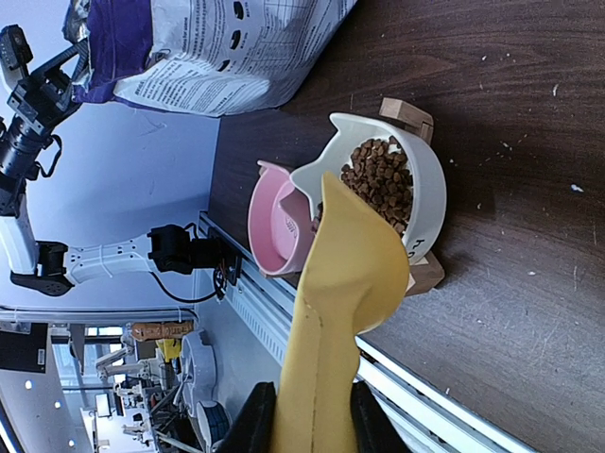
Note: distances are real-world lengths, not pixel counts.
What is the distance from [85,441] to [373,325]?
614.1cm

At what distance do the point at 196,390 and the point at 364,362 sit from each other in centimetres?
60.4

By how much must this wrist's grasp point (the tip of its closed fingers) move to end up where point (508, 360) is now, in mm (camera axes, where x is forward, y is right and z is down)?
(93, 142, 43)

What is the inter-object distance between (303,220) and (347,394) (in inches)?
9.77

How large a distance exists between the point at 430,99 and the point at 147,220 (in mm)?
724

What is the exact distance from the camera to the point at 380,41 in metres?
0.301

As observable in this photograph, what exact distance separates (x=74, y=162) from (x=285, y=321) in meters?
0.623

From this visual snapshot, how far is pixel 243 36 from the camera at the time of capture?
249 mm

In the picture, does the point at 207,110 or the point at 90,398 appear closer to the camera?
the point at 207,110

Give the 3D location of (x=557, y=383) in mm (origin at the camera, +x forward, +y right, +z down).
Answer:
(150, 167, 107)

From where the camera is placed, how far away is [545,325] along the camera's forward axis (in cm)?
16.5

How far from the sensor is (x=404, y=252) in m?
0.128

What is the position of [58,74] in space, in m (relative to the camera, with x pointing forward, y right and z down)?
(0.261, -0.285, -0.172)

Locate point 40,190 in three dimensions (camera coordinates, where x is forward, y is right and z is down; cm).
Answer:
(58.5, -64.4, -8.2)

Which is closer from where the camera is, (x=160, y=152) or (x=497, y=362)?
(x=497, y=362)

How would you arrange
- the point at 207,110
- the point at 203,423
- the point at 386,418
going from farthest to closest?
the point at 203,423 → the point at 207,110 → the point at 386,418

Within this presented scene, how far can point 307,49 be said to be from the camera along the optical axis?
0.315 m

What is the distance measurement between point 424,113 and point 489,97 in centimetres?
5.6

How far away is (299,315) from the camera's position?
0.335ft

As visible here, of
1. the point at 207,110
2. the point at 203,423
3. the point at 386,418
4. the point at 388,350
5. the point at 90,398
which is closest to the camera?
the point at 386,418

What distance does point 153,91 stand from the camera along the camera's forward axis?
29.0cm

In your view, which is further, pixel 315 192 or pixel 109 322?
pixel 109 322

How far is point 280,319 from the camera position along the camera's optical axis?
0.455 m

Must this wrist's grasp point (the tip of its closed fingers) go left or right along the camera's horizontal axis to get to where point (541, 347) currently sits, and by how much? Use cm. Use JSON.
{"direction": "right", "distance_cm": 15.6}

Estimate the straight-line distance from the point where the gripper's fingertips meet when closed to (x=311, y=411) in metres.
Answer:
0.022

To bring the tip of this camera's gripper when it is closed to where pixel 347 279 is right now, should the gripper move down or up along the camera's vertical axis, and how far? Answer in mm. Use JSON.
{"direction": "up", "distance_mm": 34}

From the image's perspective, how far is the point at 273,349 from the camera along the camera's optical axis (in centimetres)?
46.3
